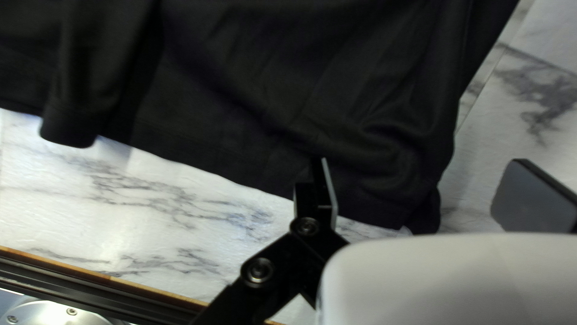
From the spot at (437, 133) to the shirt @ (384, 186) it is 0.052 meters.
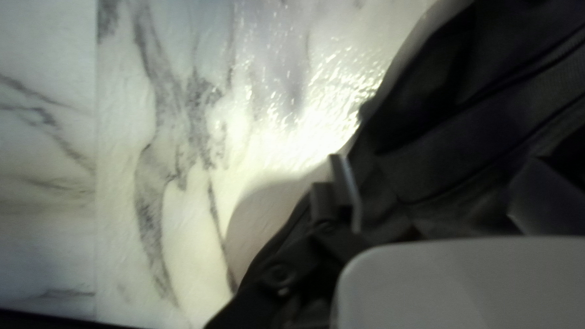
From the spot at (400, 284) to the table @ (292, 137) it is 0.118 meters.
